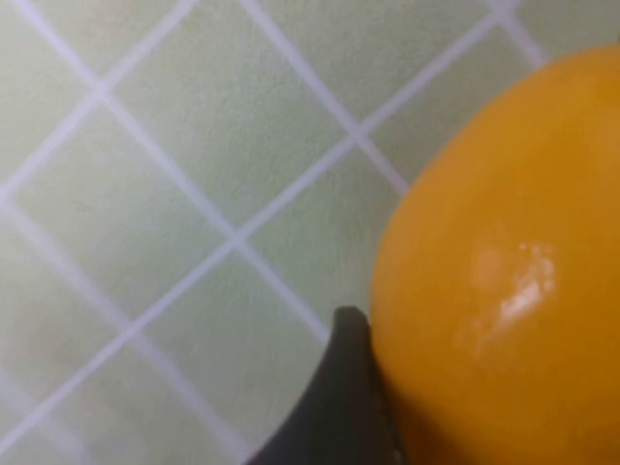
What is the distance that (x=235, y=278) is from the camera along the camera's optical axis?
187 mm

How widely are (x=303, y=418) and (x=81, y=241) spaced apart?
0.452 ft

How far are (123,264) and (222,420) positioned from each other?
0.199ft

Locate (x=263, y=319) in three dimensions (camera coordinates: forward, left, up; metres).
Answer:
(0.188, 0.014, -0.024)

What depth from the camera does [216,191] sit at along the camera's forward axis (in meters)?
0.183

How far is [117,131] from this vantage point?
183 millimetres

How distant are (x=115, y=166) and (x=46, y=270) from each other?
0.142 feet

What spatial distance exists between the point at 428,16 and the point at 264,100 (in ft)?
0.171

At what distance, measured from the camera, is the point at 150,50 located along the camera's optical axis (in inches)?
6.95

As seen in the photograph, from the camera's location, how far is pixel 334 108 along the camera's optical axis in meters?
0.174

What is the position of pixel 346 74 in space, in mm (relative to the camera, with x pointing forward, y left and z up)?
(172, -11, 50)

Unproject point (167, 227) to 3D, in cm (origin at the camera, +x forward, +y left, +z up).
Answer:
(18.7, 4.5, 0.6)

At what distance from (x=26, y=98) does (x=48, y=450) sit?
4.67 inches

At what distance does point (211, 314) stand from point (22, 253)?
66mm

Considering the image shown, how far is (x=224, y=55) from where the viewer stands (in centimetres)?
17.4

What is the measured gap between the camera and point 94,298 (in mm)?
194

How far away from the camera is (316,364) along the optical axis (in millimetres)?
91

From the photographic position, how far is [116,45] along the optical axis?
178 mm
